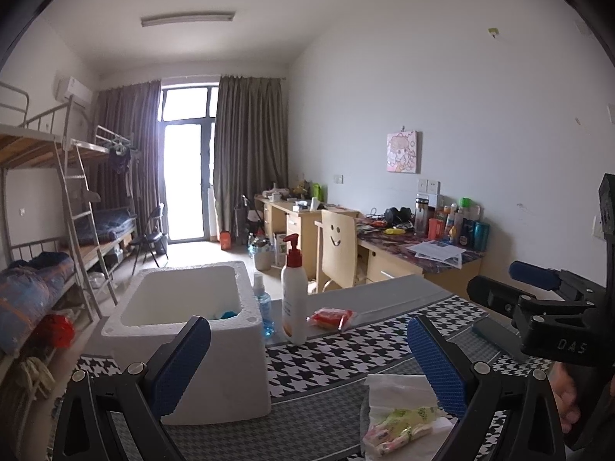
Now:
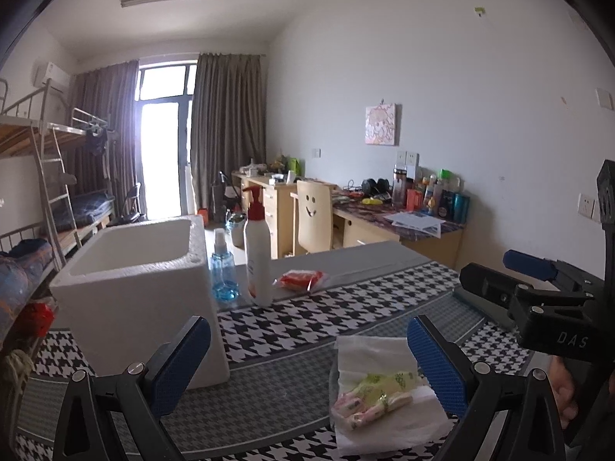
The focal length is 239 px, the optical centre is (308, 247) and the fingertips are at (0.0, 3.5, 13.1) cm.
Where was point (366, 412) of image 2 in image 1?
[393, 441]
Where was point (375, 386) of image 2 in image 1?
[401, 420]
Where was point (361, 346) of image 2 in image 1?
[389, 383]
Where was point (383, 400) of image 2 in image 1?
[408, 431]
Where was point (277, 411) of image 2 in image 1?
[313, 440]
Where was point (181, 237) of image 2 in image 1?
[226, 285]
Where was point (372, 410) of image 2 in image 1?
[398, 440]
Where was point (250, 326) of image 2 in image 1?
[287, 363]
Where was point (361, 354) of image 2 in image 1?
[389, 391]
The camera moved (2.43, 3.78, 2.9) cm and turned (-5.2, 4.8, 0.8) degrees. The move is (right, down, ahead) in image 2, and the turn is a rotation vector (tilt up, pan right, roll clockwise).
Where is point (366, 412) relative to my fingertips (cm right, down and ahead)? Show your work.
Same point in image 1: (393, 441)
Lens distortion: too large to triangulate
Estimated depth ≈ 17.5 cm
Right of the camera ≈ 5.3 cm
Down from the camera ≈ 14.9 cm
From the fingertips = (right, down, depth) - fingertips = (5.3, 14.9, 17.5) - (0.0, 3.5, 13.1) = (5.3, 11.4, 4.4) cm
Between the fingers? no
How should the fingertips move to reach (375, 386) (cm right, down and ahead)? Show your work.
Same point in image 1: (401, 420)
Lens distortion: too large to triangulate
Estimated depth ≈ 20.3 cm
Right of the camera ≈ 6.7 cm
Down from the camera ≈ 13.9 cm
From the fingertips = (right, down, depth) - fingertips = (6.7, 13.9, 20.3) - (0.0, 3.5, 13.1) = (6.7, 10.4, 7.2) cm
Between the fingers? no
